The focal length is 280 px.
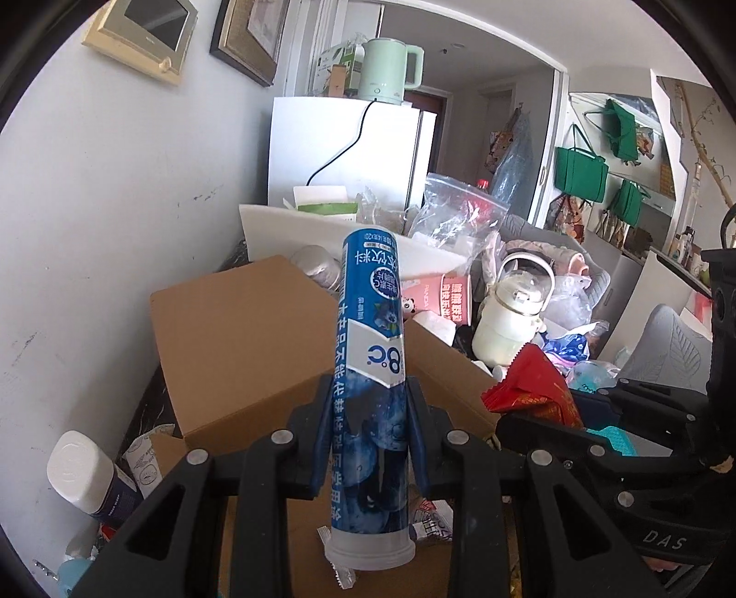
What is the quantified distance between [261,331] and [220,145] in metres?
0.533

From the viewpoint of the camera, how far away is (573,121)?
1198mm

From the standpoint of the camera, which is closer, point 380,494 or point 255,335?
point 380,494

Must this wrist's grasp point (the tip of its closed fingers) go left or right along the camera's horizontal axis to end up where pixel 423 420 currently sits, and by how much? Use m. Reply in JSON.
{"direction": "right", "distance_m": 0.019}

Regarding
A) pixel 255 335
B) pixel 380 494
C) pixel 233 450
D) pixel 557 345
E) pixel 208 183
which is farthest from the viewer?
pixel 208 183

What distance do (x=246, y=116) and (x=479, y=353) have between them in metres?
0.867

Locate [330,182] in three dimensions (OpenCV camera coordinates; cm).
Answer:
(-10.9, -39.8, 80.6)

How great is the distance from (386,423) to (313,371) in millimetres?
178

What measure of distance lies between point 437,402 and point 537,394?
18.8 centimetres

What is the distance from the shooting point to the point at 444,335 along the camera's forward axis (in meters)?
0.417

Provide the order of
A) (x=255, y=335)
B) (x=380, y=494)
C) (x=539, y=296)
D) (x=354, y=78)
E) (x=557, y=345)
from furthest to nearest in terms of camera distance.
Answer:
(x=354, y=78)
(x=557, y=345)
(x=539, y=296)
(x=255, y=335)
(x=380, y=494)

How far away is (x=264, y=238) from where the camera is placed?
418 millimetres

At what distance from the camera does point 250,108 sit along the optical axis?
0.651 meters

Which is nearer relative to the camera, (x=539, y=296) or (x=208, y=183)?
(x=539, y=296)

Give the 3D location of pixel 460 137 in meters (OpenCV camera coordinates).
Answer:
(1.099, -2.039, 2.722)

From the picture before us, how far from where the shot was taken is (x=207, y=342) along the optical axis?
0.859 ft

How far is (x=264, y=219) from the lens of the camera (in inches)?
13.57

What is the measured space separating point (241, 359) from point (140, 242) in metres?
0.258

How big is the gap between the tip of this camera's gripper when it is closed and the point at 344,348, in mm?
34

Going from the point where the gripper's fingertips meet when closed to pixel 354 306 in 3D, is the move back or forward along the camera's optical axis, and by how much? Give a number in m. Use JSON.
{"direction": "back", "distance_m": 0.018}

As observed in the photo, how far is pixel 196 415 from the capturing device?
0.626 ft

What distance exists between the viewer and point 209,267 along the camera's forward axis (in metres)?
0.589

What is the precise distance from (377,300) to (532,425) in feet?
0.277

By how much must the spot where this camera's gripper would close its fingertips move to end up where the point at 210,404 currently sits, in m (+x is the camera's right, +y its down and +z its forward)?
(-0.131, 0.043, 0.073)

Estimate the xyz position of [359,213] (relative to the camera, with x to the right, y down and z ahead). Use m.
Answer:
(-0.015, -0.203, 0.559)

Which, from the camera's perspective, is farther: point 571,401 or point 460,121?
point 460,121

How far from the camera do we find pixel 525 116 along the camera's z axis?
4.993 ft
